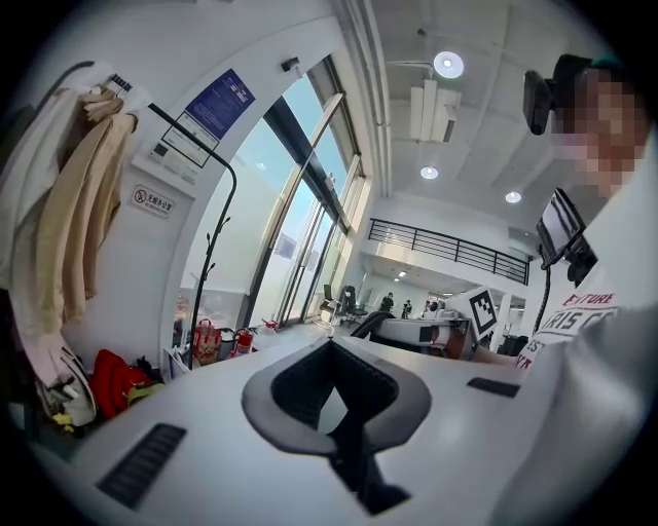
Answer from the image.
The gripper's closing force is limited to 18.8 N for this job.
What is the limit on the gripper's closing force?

18.8 N

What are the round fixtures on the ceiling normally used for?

Lighting the room

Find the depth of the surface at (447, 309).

0.20m.

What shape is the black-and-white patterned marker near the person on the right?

Square

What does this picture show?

A fisheye view of a bright, high-ceilinged indoor space with a white table and black gripper in front, clothes hanging on the left, tall windows behind, and a person on the right.

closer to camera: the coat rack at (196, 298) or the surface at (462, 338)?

The closer one is the surface at (462, 338).

